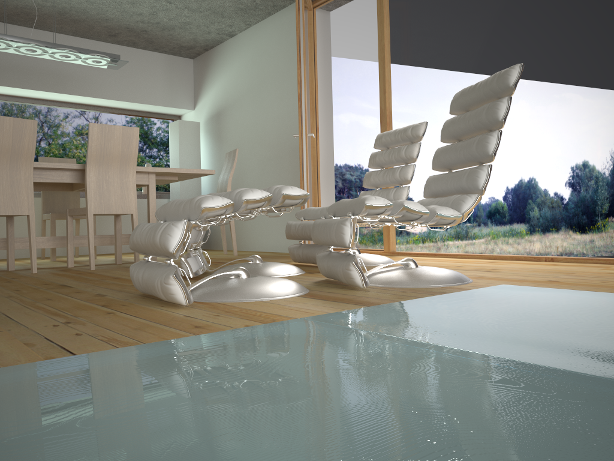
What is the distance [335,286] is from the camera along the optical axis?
7.78ft

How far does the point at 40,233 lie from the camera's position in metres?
5.68

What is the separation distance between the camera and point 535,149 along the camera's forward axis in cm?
347

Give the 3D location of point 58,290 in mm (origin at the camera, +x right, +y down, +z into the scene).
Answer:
(-1160, 353, 2481)

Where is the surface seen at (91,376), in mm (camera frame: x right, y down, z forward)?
(-407, 306, 1003)

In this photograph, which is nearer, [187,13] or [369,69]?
[187,13]

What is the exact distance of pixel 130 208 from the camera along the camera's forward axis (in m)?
3.89

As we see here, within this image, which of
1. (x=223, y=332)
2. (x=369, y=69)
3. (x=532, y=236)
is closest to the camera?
(x=223, y=332)

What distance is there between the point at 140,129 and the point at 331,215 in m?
4.98

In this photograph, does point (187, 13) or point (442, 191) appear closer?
point (442, 191)

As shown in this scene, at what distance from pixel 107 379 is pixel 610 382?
884 millimetres

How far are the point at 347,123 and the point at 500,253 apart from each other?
1648 centimetres

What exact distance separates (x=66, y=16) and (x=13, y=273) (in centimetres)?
307

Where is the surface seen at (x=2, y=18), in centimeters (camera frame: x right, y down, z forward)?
(-310, -199, 542)

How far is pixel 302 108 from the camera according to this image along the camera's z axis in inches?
170

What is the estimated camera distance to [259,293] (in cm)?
199

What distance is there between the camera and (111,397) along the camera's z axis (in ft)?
2.88

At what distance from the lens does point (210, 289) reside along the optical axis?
80.1 inches

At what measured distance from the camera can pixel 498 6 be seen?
367cm

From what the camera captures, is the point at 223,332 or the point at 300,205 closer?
the point at 223,332

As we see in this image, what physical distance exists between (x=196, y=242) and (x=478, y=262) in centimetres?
182

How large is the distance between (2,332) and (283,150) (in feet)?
13.3

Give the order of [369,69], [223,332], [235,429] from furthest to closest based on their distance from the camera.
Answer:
[369,69] > [223,332] > [235,429]
